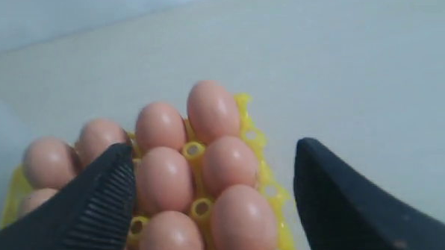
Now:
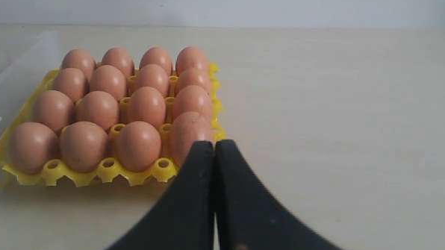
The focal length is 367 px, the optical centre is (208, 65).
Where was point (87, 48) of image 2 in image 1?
[61, 82]
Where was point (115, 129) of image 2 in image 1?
out of view
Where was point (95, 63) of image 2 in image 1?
[69, 149]
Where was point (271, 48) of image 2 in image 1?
[306, 12]
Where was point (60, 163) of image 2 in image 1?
out of view
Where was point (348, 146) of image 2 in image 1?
out of view
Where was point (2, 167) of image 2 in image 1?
out of view
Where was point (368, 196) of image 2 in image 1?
out of view
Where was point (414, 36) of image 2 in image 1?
out of view
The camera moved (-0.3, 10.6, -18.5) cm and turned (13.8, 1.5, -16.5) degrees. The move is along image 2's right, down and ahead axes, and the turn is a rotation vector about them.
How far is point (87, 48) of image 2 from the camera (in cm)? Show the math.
Same point in image 1: (61, 82)
Lens distortion: small
With the camera's turn undone = (61, 82) rotated by (-13.8, -1.5, 16.5) degrees = (34, 126)
Disparity in y = 126 - 48 = 78 px
Pixels from centre = 126 - 65 = 61 px
Depth = (focal length · move down - pixels from centre · move ahead) / disparity = (367 · 10.6 - 61 · (-18.5)) / 78 = (3890.2 - (-1128.5)) / 78 = 5018.7 / 78 = 64.3 cm
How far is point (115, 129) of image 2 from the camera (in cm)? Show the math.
Same point in image 1: out of view, so can't triangulate
Estimated depth ≈ 37.1 cm
